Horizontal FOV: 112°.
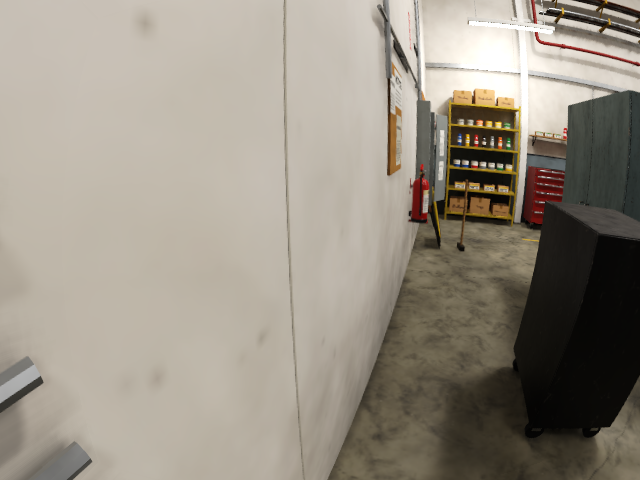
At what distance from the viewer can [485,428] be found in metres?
1.27

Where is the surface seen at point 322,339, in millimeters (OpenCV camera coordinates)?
(6, 258, 827)

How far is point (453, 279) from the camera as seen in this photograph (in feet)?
9.74

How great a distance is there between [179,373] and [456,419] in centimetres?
151.4

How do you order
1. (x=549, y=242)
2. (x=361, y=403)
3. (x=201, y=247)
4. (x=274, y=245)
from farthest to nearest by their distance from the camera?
(x=361, y=403) → (x=549, y=242) → (x=274, y=245) → (x=201, y=247)

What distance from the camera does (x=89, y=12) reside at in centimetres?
17.2

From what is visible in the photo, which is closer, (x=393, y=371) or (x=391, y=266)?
(x=393, y=371)

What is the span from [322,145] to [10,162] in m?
0.61

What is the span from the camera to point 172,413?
31.8 centimetres

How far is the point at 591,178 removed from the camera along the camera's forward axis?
1.80 m

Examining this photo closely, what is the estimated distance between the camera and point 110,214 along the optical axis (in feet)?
0.78

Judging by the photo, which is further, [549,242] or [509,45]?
[509,45]

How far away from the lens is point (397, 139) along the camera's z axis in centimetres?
170.7

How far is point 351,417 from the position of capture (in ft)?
4.52

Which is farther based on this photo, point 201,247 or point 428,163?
point 428,163

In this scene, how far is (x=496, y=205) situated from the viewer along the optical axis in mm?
4894

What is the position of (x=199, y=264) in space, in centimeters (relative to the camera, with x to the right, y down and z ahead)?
(-13.8, 2.8, 36.0)

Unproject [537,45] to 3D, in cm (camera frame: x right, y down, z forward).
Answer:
(374.3, -334.7, 408.2)

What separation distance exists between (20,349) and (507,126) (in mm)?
5744

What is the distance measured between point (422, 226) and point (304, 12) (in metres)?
4.60

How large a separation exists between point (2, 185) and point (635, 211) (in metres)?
2.44

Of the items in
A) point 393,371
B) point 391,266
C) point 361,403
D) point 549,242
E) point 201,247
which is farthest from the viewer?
point 391,266

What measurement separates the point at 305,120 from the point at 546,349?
136.6 cm
